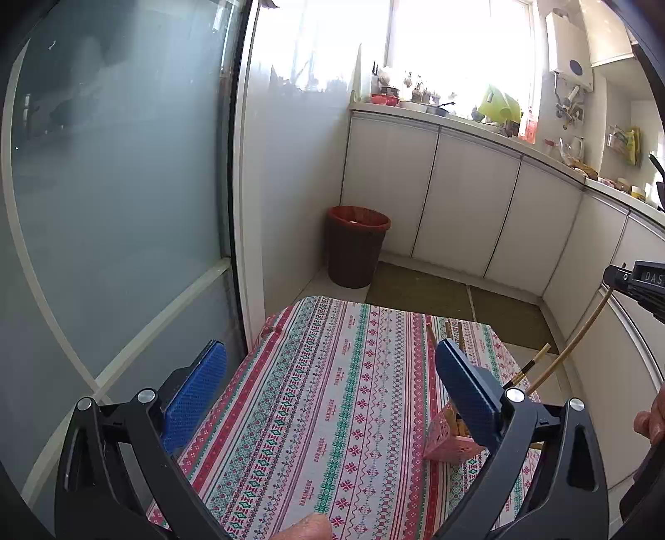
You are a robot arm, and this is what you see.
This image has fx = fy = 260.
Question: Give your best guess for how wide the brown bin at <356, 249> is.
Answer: 24.2 cm.

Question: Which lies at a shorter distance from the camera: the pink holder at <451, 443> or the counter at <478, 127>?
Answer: The pink holder.

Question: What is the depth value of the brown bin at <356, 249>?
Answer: 100.6 cm.

